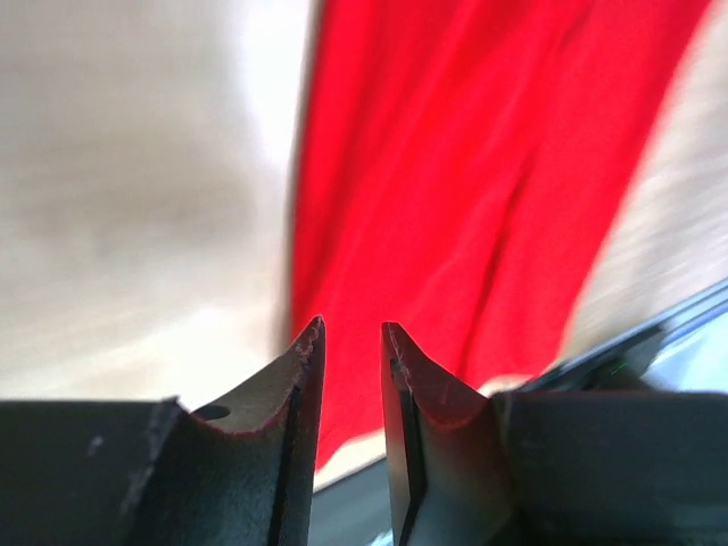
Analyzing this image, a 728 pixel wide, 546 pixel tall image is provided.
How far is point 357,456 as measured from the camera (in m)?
0.306

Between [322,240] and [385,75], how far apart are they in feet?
0.236

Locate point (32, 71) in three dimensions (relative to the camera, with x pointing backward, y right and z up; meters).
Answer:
(-0.122, -0.092, 0.057)

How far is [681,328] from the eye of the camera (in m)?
0.515

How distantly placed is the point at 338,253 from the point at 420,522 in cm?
14.5

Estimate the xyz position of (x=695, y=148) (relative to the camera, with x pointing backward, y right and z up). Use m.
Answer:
(-0.327, 0.245, 0.094)

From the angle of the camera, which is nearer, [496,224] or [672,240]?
[496,224]

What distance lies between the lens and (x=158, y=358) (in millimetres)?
189

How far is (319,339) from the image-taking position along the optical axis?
0.127 meters

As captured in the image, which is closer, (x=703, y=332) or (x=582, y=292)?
(x=582, y=292)

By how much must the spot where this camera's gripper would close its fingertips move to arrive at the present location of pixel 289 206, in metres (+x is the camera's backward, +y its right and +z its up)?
(-0.034, -0.028, 0.047)

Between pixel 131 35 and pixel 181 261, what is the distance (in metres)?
0.078

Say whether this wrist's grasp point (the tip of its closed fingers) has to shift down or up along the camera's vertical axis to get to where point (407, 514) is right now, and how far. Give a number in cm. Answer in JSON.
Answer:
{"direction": "down", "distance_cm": 2.0}

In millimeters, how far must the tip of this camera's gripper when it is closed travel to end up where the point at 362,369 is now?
114

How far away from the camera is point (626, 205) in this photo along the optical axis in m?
0.316

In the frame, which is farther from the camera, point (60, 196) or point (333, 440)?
point (333, 440)

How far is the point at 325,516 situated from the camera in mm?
319

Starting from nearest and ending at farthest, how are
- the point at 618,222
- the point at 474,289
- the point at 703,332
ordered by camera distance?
the point at 474,289
the point at 618,222
the point at 703,332

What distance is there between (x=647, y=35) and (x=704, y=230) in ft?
0.834

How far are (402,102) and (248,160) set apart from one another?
0.066m

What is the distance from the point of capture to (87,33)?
12.4 cm

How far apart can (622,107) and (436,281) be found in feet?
0.492

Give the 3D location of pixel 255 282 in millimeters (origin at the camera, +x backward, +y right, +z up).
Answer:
(-194, -48, -3)

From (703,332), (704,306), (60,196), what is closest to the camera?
(60,196)

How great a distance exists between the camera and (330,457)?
0.285 meters

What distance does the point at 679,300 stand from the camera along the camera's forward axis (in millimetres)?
472

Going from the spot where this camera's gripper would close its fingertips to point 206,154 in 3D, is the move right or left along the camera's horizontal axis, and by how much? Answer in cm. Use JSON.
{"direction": "left", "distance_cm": 5.3}
